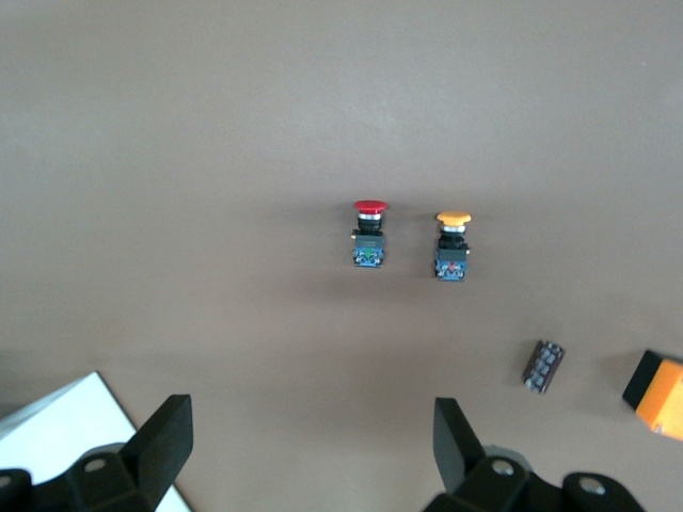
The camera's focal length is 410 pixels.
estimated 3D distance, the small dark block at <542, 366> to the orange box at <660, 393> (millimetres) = 130
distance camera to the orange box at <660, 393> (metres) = 0.49
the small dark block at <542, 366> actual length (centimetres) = 7
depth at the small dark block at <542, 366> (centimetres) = 52
